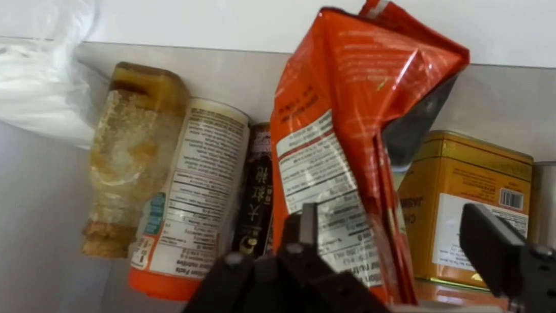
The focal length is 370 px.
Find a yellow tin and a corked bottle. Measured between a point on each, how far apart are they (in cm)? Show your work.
Yellow tin: at (419, 224), depth: about 23.4 cm
Corked bottle: at (132, 153), depth: about 23.4 cm
Offset across the image: about 18.5 cm
Depth offset = 23.4 - 23.4 = 0.0 cm
Straight-line distance = sqrt(offset across the image^2 + depth offset^2) = sqrt(18.5^2 + 0.0^2) = 18.5 cm
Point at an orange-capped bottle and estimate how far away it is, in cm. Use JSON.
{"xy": [198, 189], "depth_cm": 27.0}
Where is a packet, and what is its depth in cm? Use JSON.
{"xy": [320, 148], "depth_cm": 16.3}
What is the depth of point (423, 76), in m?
0.145
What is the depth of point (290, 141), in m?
0.173
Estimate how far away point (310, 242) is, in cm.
12.9
